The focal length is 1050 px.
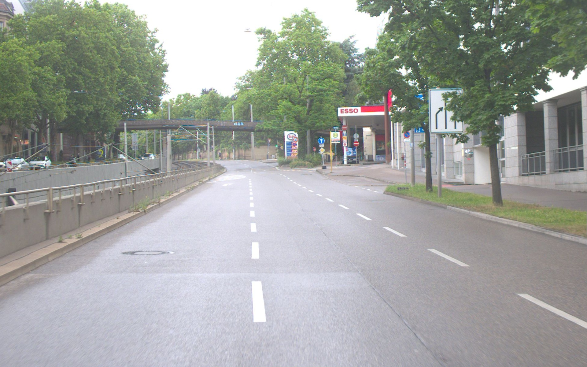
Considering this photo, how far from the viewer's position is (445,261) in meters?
15.9

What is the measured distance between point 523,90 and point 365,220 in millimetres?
6405

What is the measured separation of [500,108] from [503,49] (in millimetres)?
1965

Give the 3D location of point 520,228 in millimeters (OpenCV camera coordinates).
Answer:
(5170, 1091, 23612)

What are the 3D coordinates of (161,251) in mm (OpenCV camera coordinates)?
(-2165, 1190, 17440)

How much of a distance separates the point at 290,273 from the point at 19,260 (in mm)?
3766

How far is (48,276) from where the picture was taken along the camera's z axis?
13737 millimetres

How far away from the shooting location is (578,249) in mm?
18285

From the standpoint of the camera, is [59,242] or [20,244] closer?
[20,244]

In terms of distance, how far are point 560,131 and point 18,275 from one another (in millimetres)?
33560

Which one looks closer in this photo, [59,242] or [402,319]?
[402,319]

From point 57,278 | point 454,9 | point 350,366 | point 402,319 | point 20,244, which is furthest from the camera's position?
point 454,9

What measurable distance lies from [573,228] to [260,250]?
7607 millimetres

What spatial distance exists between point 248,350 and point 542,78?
84.8ft

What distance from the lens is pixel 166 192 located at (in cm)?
3939

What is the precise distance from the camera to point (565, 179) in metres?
42.3

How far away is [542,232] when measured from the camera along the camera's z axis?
22.4 m

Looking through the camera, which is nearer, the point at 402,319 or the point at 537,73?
the point at 402,319

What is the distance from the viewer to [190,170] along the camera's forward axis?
54398 mm

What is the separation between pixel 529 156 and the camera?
158 feet

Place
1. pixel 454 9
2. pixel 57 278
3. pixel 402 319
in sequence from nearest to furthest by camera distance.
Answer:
pixel 402 319 < pixel 57 278 < pixel 454 9

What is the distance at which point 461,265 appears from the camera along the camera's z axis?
1534 cm

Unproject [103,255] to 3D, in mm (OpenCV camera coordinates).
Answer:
(-3003, 1197, 16757)
